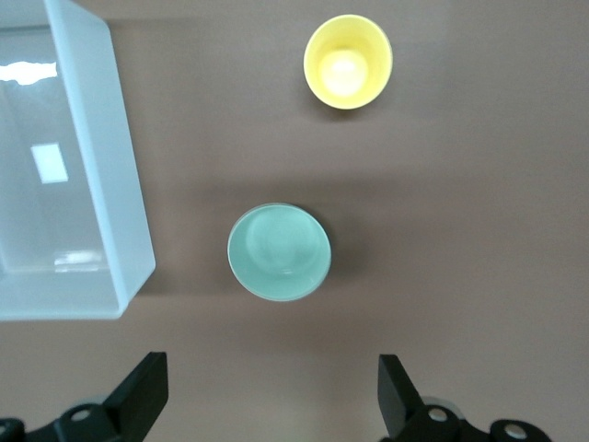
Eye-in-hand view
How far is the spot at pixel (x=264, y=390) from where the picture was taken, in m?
0.537 metres
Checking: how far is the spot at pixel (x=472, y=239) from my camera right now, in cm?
44.0 centimetres
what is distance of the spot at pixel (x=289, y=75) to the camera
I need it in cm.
39.6 centimetres
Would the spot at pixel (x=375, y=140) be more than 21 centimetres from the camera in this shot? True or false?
True
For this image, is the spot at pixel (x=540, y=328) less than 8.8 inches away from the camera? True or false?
False
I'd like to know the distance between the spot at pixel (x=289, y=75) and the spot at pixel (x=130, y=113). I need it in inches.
7.6 inches
